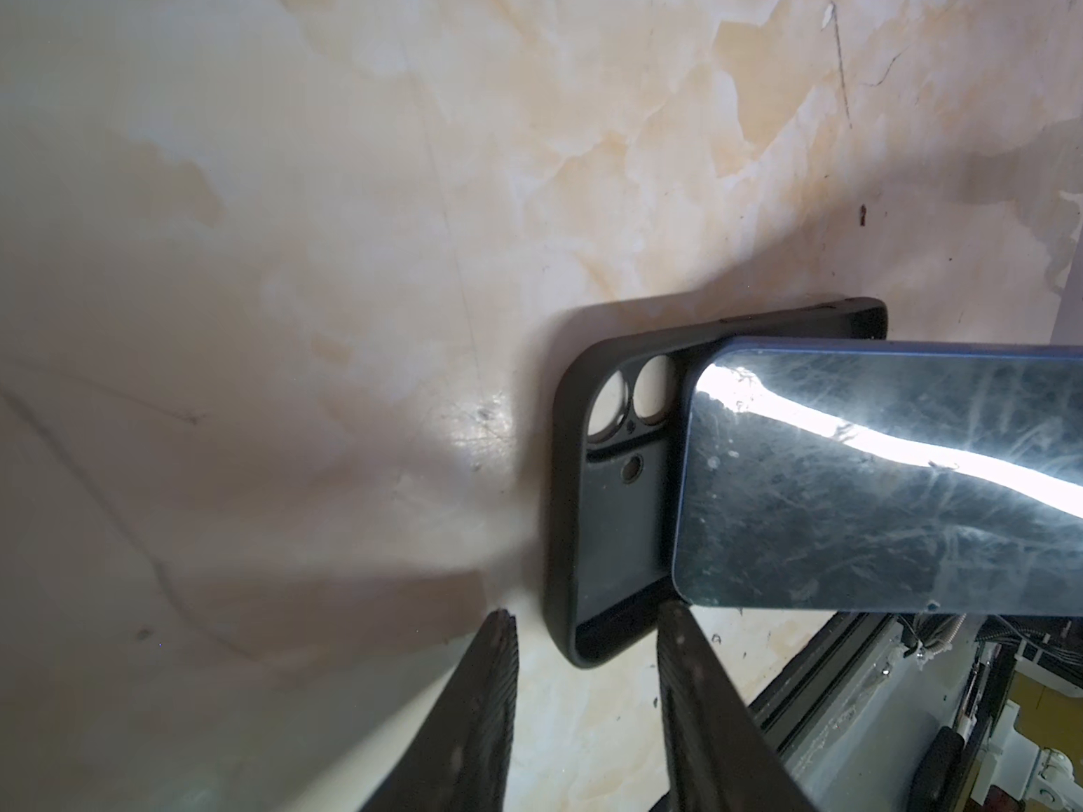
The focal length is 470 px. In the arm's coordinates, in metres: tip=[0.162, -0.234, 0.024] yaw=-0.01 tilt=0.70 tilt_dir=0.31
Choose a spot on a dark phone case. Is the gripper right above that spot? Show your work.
Dark phone case: pixel (610, 518)
Where the gripper would land: (541, 605)
Gap right in the picture ≈ 0.019 m
Gap up in the picture ≈ 0.013 m
Picture right, in the arm's axes = (cos(yaw), sin(yaw)) = (cos(-0.01), sin(-0.01)) = (1.000, -0.010)
Picture up, in the arm's axes = (-sin(yaw), cos(yaw)) = (0.010, 1.000)
Move = gap right × picture right + gap up × picture up = 0.019 × (1.000, -0.010) + 0.013 × (0.010, 1.000) = (0.019, 0.013) m
New position = tip + move = (0.162, -0.234) + (0.019, 0.013) = (0.181, -0.221) m
Length of the move = √(0.019² + 0.013²) = 0.023 m
Lined up (within 0.02 m)? 0.023 ≥ 0.02, so no
